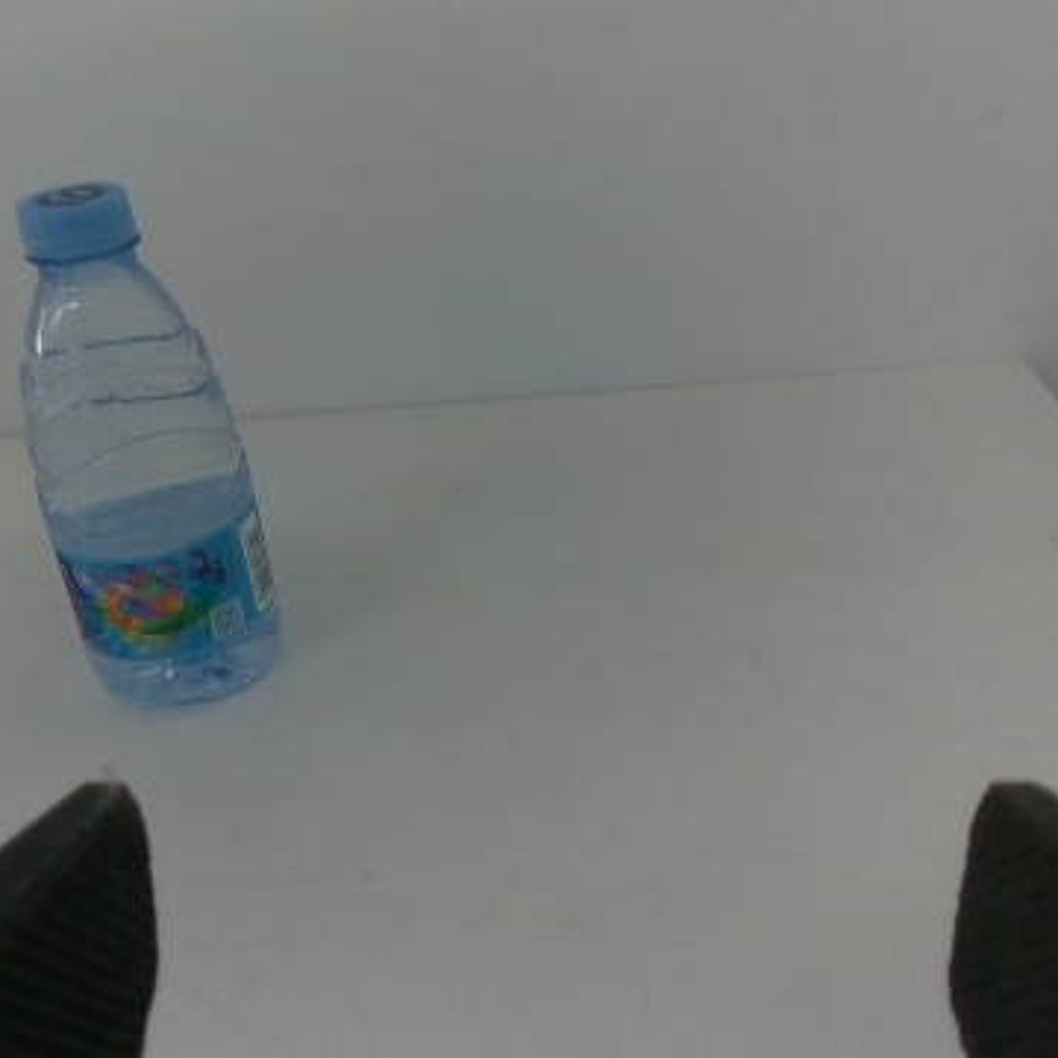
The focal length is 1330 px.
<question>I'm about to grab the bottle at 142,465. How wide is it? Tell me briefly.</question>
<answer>Approximately 0.062 m.</answer>
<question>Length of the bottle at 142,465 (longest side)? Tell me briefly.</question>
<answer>Estimated 0.169 m.</answer>
